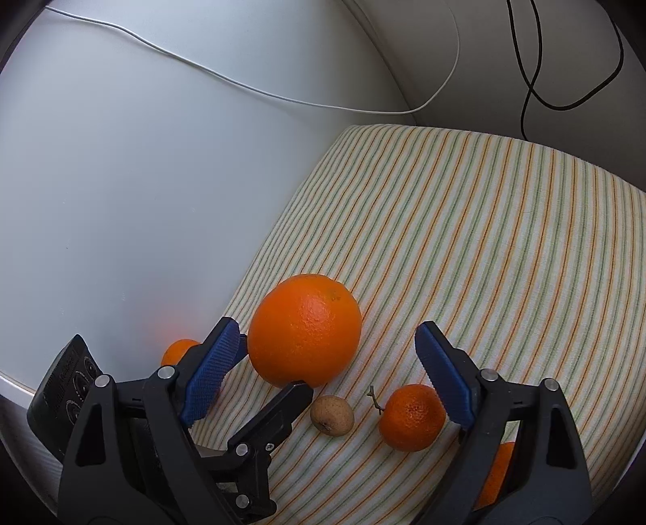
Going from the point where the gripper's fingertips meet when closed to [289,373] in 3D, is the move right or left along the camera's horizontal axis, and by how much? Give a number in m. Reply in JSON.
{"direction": "left", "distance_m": 0.019}

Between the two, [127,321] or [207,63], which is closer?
[207,63]

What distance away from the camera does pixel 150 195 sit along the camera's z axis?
0.531 feet

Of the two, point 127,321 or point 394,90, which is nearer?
point 127,321

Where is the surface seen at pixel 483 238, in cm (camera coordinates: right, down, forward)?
(9.5, -1.0, 12.7)

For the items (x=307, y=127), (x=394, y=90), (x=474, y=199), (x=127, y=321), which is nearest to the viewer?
(x=474, y=199)

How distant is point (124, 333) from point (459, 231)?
29.1 cm

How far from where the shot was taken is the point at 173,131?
0.513 ft

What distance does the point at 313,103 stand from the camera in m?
0.234

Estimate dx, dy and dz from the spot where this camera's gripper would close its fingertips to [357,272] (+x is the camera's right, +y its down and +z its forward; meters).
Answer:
(0.021, -0.024, 0.042)

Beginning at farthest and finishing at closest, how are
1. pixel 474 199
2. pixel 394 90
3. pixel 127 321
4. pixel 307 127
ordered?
pixel 394 90, pixel 307 127, pixel 127 321, pixel 474 199

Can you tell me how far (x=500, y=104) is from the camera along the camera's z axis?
0.199 metres

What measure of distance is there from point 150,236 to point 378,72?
343 mm

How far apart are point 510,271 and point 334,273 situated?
120 mm

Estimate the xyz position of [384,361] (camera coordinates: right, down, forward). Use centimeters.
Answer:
(3.5, 6.3, 13.4)

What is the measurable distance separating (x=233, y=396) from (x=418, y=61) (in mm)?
424

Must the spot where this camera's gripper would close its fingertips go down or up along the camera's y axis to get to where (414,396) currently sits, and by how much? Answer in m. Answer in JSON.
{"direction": "down", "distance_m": 0.028}

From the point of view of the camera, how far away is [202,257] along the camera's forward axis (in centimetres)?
21.1

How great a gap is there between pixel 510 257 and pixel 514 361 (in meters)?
0.058

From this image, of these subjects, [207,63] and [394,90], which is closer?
[207,63]

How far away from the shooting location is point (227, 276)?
235 mm

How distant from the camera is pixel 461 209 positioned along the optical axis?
0.143 m

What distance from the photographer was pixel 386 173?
0.635ft

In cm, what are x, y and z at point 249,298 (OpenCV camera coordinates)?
(-7.2, 4.1, 22.8)

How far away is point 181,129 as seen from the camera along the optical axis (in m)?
0.160

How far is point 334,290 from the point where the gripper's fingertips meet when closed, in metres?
0.018

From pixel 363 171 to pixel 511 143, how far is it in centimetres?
13.2
